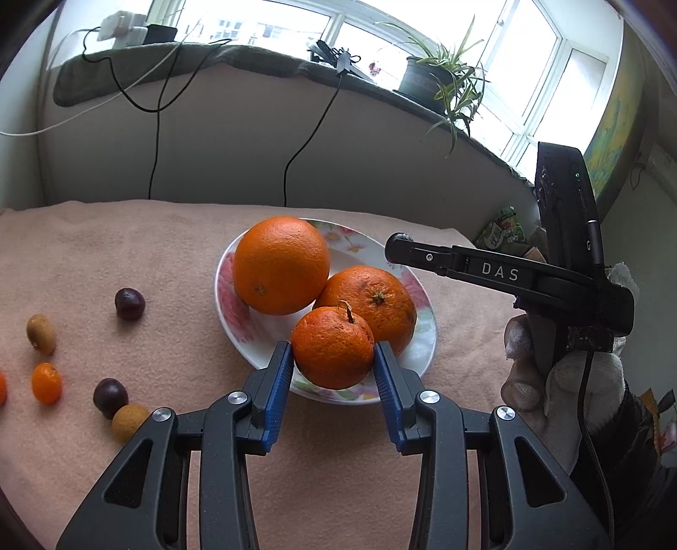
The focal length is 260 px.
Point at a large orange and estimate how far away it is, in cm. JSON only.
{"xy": [280, 262], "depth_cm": 14.4}
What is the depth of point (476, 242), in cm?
80.9
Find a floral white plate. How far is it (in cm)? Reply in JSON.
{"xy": [254, 333], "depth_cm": 15.9}
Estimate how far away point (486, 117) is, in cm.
127.8
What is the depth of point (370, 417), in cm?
15.9
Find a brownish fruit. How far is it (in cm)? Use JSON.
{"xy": [332, 340], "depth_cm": 10.6}
